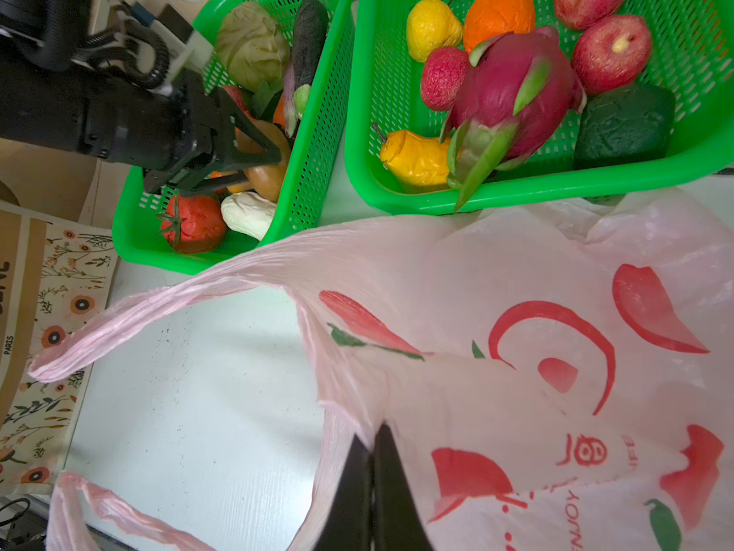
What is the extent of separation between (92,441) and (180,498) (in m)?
0.19

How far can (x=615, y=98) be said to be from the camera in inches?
8.34

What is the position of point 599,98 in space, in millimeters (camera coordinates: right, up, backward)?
(171, 122, -221)

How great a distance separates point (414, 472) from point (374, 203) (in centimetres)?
17.9

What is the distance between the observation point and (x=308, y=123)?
0.926 feet

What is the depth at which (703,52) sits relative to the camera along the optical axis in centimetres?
19.3

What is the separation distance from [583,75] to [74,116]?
0.38 m

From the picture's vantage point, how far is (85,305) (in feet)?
1.59

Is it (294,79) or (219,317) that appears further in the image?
(219,317)

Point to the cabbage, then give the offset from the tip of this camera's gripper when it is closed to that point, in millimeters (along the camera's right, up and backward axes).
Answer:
[252,45], offset (-143, 317, -285)

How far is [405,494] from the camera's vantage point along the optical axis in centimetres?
6.7

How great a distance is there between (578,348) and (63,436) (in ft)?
2.15

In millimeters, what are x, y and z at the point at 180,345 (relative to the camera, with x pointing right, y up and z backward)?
(-248, -86, -418)

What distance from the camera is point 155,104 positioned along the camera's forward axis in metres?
0.24

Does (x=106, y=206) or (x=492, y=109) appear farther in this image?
(x=106, y=206)

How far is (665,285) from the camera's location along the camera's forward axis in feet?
0.68

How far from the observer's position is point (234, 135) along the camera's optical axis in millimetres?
272

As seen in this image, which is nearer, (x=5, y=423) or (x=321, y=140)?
(x=321, y=140)
